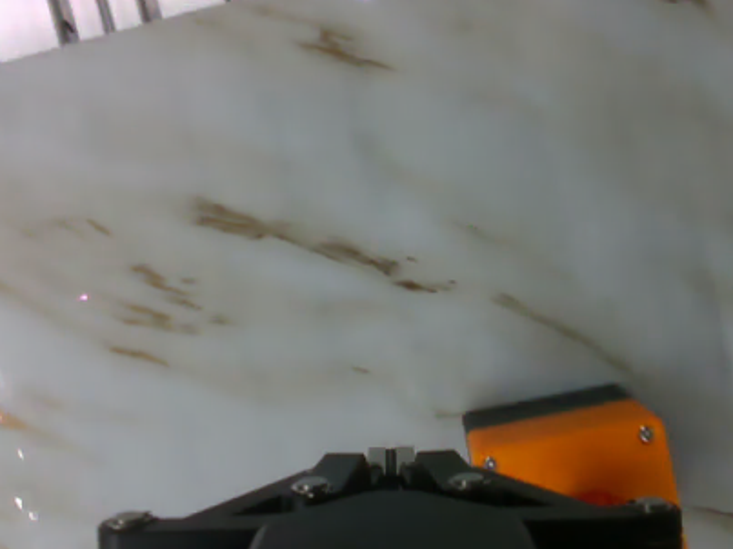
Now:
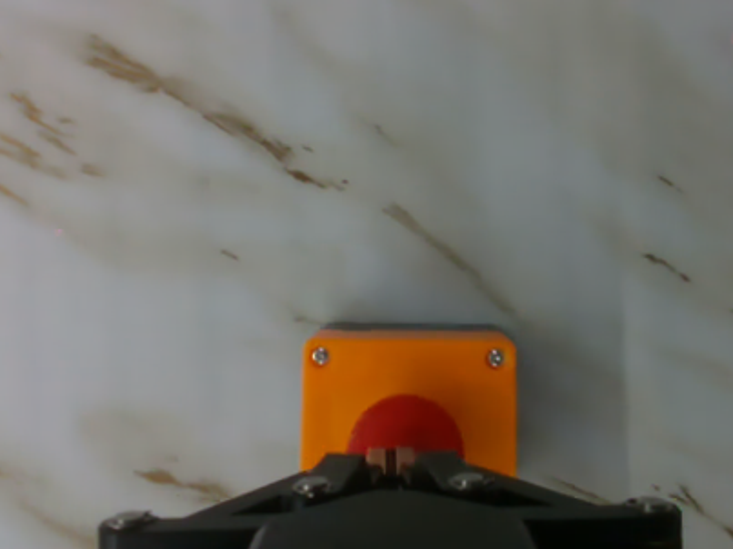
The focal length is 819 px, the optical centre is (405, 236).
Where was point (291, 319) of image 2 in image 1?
[430, 416]
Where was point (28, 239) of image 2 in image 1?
[175, 395]
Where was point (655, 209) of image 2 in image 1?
out of view
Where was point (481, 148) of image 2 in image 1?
[569, 227]
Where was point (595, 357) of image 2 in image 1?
[710, 393]
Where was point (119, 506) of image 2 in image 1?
out of view
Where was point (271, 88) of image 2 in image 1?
[368, 211]
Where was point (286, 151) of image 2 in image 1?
[392, 266]
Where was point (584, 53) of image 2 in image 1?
[646, 122]
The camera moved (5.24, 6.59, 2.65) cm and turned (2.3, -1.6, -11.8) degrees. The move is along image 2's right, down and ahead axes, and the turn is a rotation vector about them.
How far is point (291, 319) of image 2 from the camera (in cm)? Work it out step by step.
Match in image 1: (430, 416)
Lens distortion: small
Without the rotation = (430, 416) rotated by (-2.3, 1.6, 11.8) degrees = (412, 454)
Shift in y = 454 - 319 = 135 px
Pixels from centre = 454 - 236 = 218 px
Depth = (focal length · move down - pixels from centre · move ahead) / shift = (819 · 6.59 - 218 · 2.65) / 135 = (5397.21 - 577.7) / 135 = 4819.51 / 135 = 35.7 cm
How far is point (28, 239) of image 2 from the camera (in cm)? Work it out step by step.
Match in image 1: (175, 395)
Lens distortion: small
Without the rotation = (175, 395) rotated by (-2.3, 1.6, 11.8) degrees = (167, 380)
Shift in y = 380 - 239 = 141 px
Pixels from centre = 380 - 236 = 144 px
Depth = (focal length · move down - pixels from centre · move ahead) / shift = (819 · 6.59 - 144 · 2.65) / 141 = (5397.21 - 381.6) / 141 = 5015.61 / 141 = 35.6 cm
